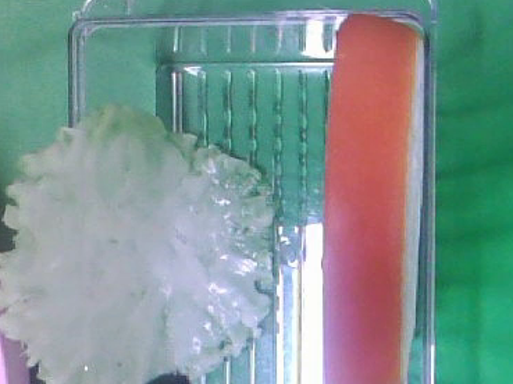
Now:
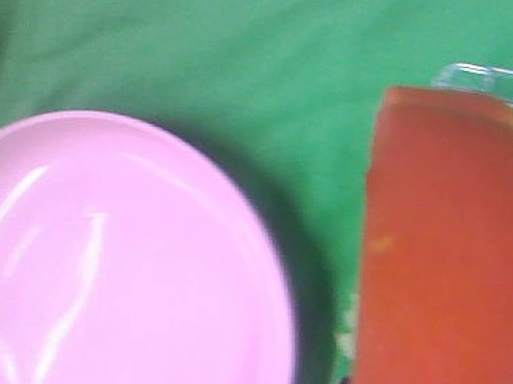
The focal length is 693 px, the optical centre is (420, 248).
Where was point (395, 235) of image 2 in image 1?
moved
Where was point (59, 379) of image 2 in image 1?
out of view
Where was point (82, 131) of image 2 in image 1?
out of view
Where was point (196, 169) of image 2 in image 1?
out of view
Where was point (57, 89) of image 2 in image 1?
out of view
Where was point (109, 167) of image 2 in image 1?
out of view
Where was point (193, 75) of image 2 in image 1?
out of view
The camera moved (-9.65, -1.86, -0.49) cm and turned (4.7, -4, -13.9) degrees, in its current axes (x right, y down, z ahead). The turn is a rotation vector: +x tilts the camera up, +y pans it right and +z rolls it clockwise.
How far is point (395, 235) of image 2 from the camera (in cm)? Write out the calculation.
Same point in image 1: it moved, so can't triangulate
Depth by eye: about 6.8 cm
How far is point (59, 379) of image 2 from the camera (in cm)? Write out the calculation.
Same point in image 1: out of view, so can't triangulate
Depth by eye: about 33.6 cm
